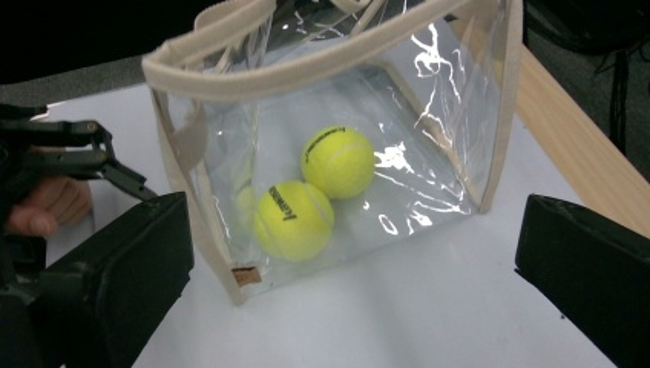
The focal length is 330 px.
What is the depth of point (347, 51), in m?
0.131
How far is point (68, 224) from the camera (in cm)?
28.6
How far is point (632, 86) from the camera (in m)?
1.232
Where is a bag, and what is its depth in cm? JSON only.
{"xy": [391, 71], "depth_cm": 40.0}
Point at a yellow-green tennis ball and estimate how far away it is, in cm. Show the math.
Position in the image: (295, 212)
Opposite edges: (294, 181), (294, 261)
Apparent size = 261 - 181 = 80 px
Physical size ~ 6.5 cm
Depth = focal length * physical size / apparent size = 330 * 6.5 / 80 = 26.8 cm
